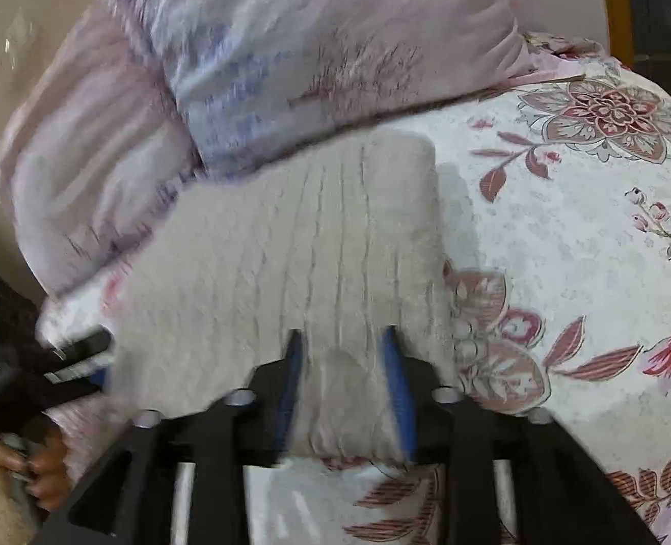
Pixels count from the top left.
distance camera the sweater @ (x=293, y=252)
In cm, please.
The sweater @ (x=293, y=252) sits about 17.0 cm away.

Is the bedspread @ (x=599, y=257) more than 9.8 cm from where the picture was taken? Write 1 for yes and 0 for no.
1

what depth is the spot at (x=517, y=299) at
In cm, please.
Somewhere near 14.5 cm.

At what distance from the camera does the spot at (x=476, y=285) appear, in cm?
16.2 cm or so.

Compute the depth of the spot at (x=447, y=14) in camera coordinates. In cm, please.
I'd say 19.9 cm.

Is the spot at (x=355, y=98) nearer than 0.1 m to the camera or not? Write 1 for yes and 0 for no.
0

